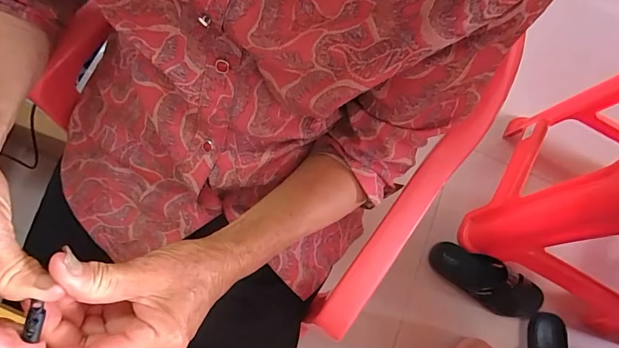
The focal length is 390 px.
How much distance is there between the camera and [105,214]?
441mm

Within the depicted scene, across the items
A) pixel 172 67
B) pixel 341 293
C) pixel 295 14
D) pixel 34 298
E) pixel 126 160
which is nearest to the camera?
pixel 34 298

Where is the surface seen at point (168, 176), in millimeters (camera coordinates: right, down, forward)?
(-152, 2, 417)

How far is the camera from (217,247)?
29.4 cm

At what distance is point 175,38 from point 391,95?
191mm

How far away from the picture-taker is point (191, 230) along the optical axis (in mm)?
430

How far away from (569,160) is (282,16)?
86.1cm

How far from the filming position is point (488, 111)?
376mm

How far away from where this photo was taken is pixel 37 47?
34.6cm

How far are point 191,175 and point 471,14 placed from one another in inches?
10.81

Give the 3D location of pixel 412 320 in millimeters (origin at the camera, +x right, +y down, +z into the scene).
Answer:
(221, 314, 831)

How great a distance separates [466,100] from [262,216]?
0.696ft

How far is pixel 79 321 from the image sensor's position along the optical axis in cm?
24.9

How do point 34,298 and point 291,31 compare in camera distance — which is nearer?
point 34,298

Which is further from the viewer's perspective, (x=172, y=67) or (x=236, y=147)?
(x=236, y=147)

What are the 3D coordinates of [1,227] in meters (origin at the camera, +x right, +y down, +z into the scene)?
(-0.171, 0.030, 0.216)

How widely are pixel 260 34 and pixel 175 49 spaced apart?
0.10 m

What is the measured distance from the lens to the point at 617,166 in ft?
1.89

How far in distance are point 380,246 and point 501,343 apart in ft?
2.13

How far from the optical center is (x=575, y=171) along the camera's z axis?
85.3 cm

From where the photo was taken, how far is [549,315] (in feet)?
2.73

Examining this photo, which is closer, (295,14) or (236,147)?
(295,14)

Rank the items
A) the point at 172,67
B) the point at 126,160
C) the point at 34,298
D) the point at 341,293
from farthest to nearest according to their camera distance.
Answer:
the point at 126,160 > the point at 341,293 > the point at 172,67 > the point at 34,298
